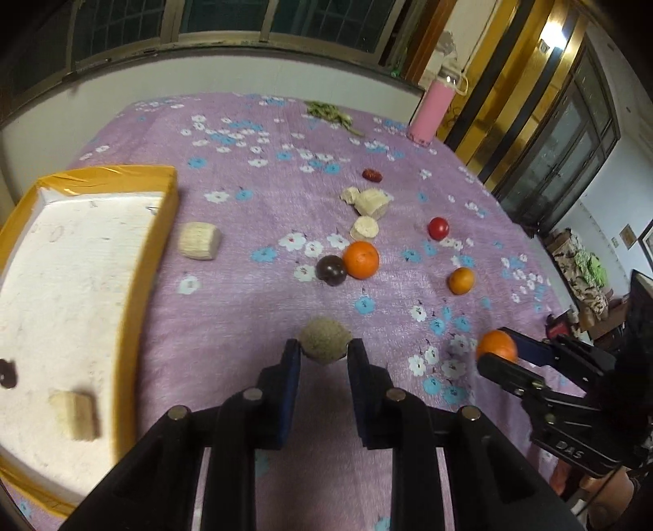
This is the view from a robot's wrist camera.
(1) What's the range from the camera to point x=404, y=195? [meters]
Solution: ~0.353 m
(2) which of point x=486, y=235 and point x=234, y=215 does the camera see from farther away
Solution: Point x=486, y=235
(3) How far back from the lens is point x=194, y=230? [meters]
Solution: ~0.185 m
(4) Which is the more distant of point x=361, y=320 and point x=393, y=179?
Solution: Point x=393, y=179
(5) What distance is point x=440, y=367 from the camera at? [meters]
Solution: ~0.201 m
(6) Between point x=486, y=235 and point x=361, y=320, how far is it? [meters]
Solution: ~0.328 m
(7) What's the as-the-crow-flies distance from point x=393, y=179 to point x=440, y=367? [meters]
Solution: ~0.297 m
